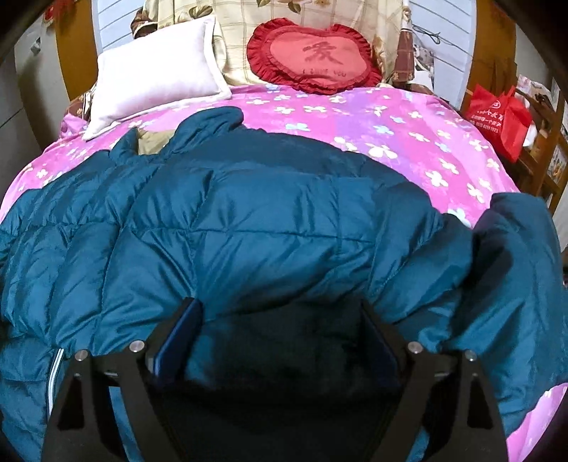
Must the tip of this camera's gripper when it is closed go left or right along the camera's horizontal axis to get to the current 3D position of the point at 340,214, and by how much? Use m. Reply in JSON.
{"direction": "right", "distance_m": 0.037}

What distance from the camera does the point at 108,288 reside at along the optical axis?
0.098 metres

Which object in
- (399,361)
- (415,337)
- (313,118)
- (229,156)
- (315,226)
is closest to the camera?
(399,361)

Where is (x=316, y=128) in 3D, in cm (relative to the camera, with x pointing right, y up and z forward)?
(6.3, 17.0, 29.0)

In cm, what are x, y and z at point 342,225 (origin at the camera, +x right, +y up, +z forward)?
(3.7, 0.9, 11.6)

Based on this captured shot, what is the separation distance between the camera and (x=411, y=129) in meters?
0.329

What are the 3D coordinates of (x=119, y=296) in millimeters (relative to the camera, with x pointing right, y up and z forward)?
(-86, -30, 96)

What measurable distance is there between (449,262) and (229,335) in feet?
0.447

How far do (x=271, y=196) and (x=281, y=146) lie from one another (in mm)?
89

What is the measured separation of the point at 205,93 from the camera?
45.0 cm

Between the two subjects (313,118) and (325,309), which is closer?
(325,309)

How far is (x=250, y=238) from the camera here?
113 millimetres

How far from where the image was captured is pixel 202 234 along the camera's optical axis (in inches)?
4.58

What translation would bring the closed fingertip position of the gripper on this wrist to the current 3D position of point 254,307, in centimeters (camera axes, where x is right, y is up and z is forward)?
(-1.1, 0.6, -2.9)

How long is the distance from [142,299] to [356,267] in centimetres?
11.6

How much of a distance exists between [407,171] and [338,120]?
0.159m

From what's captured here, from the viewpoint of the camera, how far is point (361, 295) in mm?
107

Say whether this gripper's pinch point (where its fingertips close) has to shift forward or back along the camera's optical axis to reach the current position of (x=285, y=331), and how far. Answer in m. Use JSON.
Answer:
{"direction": "back", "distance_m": 0.036}

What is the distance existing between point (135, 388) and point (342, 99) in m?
0.673

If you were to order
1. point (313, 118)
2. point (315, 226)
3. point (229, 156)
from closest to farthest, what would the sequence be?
point (315, 226) < point (229, 156) < point (313, 118)

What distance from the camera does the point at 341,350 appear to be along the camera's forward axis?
9.0 cm

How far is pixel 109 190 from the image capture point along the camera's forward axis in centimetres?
14.2

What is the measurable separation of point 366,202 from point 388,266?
43mm

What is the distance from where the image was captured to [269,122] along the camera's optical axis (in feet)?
0.996

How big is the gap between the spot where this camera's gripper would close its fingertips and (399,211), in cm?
10.9

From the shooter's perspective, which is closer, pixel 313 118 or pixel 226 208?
pixel 226 208

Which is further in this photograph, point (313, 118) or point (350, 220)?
point (313, 118)
